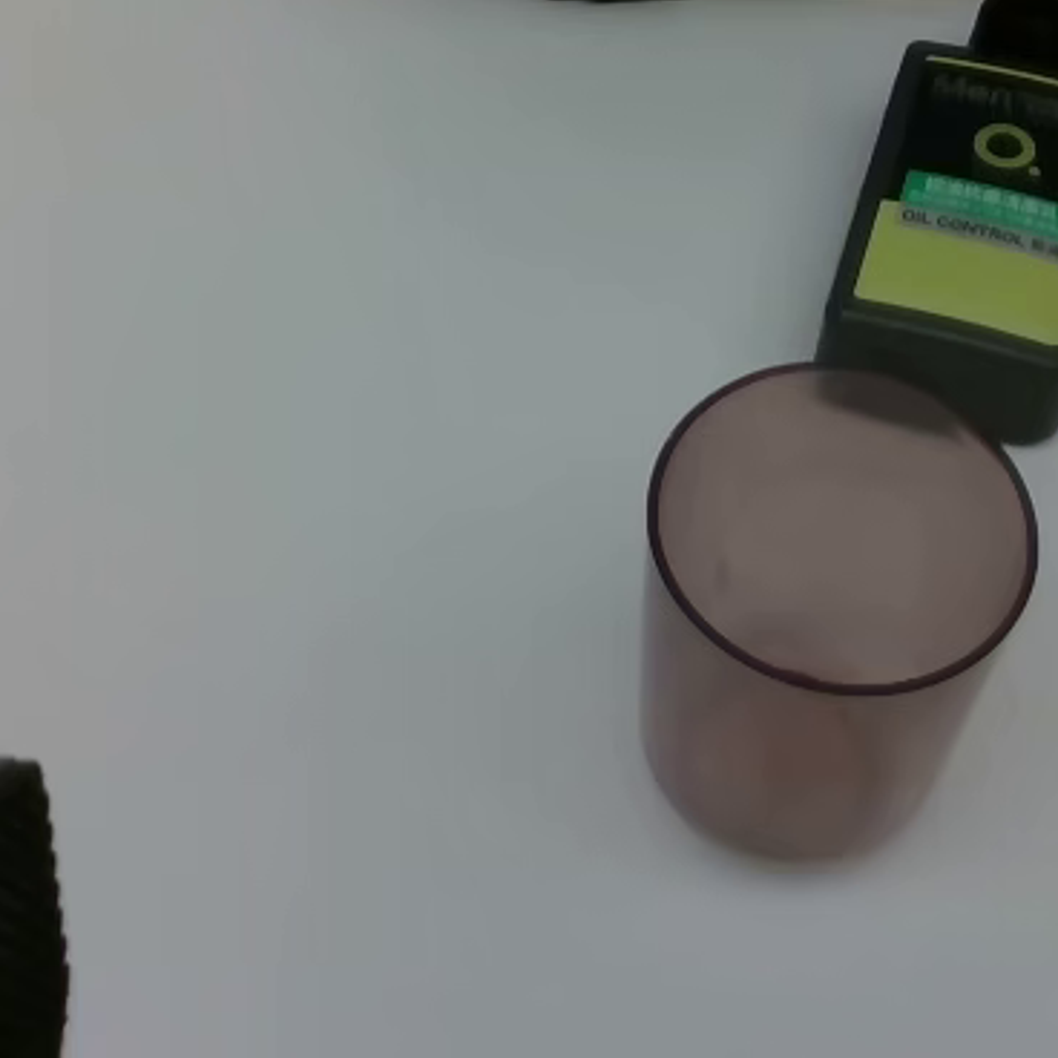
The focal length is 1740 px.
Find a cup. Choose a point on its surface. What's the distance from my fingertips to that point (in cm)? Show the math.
Where the fingertips would meet: at (629, 806), depth ≈ 12.4 cm
Cup: at (843, 533), depth ≈ 36.1 cm
Forward = object depth - fingertip depth = 36.1 - 12.4 = 23.7 cm
Right of the fingertips ≈ 5.1 cm
Down from the fingertips ≈ 0.1 cm
Distance = √(forward² + right² + down²) = √(23.7² + 5.1² + 0.1²) = 24.2 cm
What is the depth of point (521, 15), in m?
0.533
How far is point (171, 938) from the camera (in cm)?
36.7
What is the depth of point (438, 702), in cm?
39.9
